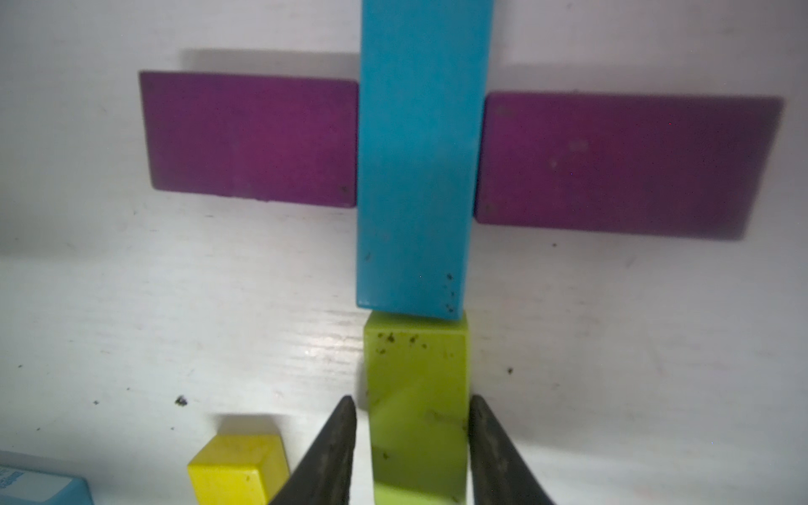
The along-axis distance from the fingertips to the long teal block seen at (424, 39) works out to 1.0 cm.
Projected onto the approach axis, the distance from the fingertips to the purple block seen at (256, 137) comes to 1.1 cm.
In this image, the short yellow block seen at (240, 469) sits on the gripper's left.
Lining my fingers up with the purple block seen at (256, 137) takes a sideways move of 3.7 cm left.
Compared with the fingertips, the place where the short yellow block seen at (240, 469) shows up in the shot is lower.
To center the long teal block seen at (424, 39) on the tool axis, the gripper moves 0.3 cm right and 9.8 cm up.
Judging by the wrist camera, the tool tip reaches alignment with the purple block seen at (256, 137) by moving up.
